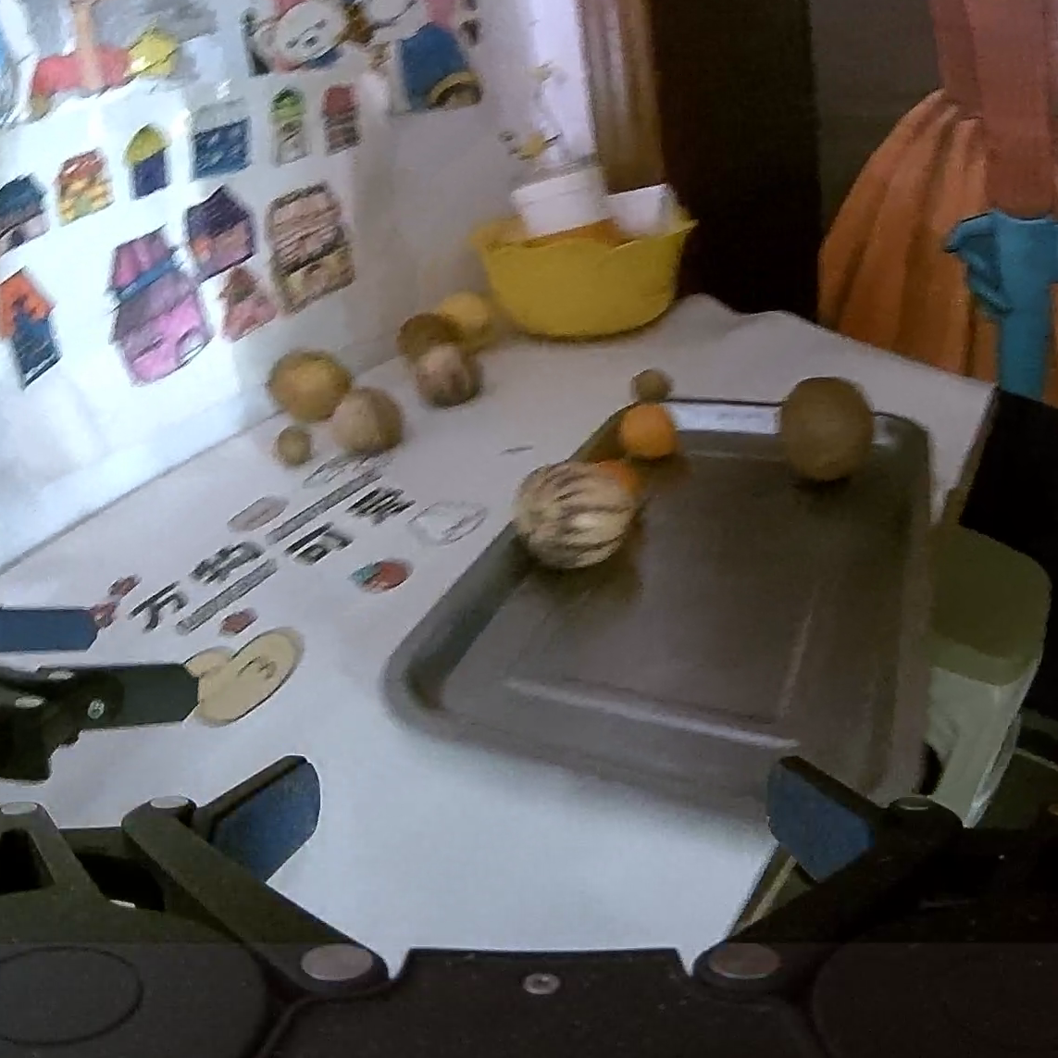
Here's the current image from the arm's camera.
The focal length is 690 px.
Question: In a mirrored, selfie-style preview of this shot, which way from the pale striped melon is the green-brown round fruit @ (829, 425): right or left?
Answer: left

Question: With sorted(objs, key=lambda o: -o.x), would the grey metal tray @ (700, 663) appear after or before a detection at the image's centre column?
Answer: before

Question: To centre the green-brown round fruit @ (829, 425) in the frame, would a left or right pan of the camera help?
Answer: right

